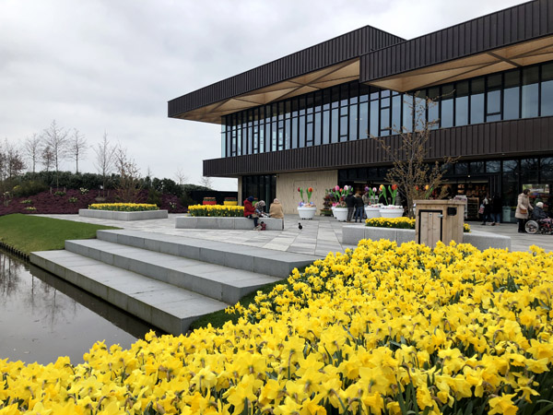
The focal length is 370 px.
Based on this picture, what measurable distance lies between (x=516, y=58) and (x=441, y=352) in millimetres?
20103

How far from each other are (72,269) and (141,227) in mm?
7644

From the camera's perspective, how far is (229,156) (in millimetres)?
35469

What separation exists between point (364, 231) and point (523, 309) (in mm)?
8409

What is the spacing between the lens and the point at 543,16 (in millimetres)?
14406

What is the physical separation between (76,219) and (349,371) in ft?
84.3

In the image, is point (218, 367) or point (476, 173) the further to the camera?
point (476, 173)

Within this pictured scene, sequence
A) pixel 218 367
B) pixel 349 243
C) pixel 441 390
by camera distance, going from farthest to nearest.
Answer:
pixel 349 243, pixel 218 367, pixel 441 390

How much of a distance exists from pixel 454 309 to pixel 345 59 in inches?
813

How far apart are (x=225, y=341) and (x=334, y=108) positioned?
2535 centimetres

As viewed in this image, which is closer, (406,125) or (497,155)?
(497,155)

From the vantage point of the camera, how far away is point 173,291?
7.32 meters

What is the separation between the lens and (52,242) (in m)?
14.9

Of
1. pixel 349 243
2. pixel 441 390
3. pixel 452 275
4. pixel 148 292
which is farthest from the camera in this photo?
pixel 349 243

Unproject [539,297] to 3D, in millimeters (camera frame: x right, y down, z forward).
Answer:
(1803, 616, 2561)

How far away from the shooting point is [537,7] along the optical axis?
14.6m

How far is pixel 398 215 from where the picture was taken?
53.9ft

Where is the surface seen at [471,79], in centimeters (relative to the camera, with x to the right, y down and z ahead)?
(1051, -688, 2016)

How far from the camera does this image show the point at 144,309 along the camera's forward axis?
6.56 metres

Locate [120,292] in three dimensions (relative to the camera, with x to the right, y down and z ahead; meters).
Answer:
(-3.06, 1.67, 7.32)

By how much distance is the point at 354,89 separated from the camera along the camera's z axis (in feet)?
82.1

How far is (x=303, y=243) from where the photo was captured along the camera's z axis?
10625 mm
